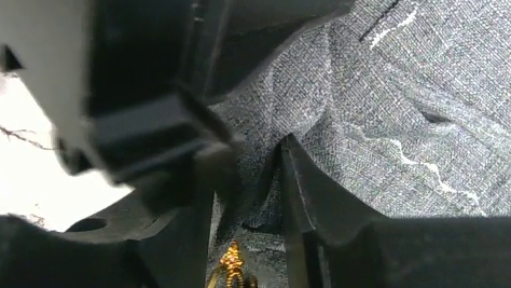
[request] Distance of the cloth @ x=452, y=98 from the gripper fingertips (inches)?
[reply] 3.0 inches
